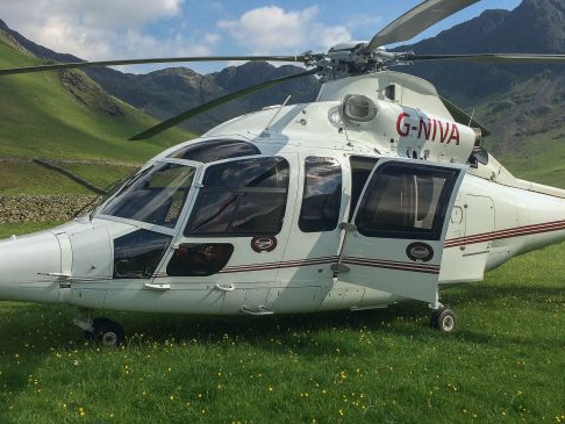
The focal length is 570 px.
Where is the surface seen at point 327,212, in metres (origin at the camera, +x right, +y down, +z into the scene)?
(0.69, 0.00, 8.91)

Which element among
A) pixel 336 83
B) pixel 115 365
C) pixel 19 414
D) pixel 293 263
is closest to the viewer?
pixel 19 414

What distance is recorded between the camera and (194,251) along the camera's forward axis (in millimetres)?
7934

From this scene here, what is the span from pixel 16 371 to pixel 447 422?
16.0ft

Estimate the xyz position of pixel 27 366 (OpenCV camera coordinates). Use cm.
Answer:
(-310, 188, 707)

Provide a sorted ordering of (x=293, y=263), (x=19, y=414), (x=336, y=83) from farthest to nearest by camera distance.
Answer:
(x=336, y=83) → (x=293, y=263) → (x=19, y=414)

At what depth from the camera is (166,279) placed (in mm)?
7833

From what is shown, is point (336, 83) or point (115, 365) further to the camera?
point (336, 83)

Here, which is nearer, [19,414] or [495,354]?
[19,414]

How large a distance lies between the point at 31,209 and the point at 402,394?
999 inches

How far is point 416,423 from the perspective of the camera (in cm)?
572

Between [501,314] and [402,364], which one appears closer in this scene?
[402,364]

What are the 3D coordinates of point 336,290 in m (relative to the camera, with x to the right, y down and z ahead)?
(0.86, 1.25, 9.15)

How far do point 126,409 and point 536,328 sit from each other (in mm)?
6950

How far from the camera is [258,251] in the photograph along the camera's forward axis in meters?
8.36

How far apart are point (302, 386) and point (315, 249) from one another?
105 inches

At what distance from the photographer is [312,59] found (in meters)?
10.2

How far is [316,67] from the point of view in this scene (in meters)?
10.5

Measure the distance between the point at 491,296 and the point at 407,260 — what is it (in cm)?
507

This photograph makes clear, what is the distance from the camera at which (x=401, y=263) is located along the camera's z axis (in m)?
8.74

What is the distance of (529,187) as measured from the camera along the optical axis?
1199 cm

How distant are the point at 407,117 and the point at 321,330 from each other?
413 centimetres

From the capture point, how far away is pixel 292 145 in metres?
9.03
